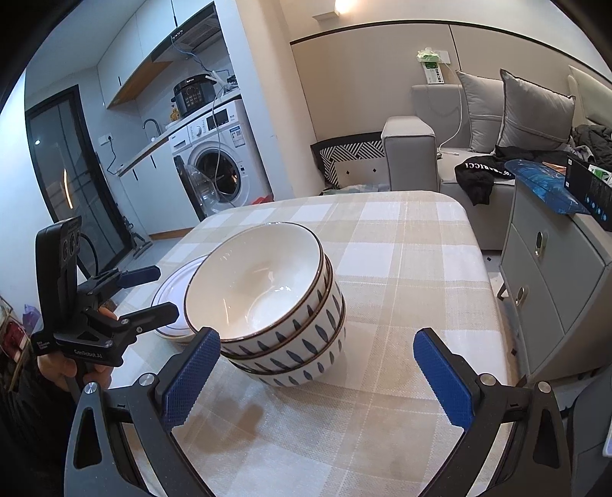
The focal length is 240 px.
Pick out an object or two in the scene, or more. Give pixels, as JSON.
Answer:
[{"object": "grey cabinet", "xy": [551, 268]}]

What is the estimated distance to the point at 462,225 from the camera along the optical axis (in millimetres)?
334

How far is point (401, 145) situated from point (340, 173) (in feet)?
3.097

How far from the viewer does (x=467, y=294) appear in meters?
0.230

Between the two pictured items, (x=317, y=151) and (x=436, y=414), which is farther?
(x=317, y=151)

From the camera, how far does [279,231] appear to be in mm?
200

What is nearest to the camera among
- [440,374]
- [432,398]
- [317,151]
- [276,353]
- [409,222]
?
[440,374]

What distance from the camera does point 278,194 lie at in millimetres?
1254

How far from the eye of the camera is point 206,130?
3.394ft

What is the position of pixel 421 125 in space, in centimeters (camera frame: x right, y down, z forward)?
(42.3, -55.9, 75.4)

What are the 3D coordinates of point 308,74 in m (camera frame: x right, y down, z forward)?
(-0.054, -1.256, 1.170)

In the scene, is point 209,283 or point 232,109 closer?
point 209,283

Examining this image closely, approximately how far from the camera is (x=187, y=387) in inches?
2.76

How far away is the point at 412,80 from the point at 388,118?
1.053 ft

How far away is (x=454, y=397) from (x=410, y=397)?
12.8cm

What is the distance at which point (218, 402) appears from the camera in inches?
7.98

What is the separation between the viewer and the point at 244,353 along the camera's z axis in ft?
0.447

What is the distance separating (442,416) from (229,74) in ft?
5.902
